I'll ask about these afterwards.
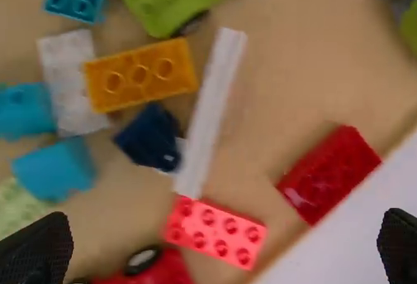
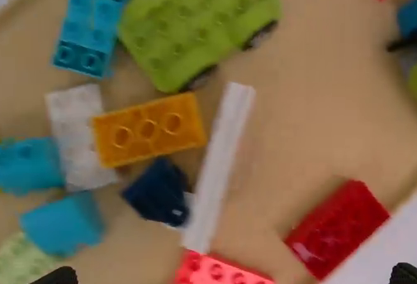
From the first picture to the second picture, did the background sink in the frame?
yes

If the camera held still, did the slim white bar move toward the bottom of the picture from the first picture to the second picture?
yes

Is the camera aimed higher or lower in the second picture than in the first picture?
higher

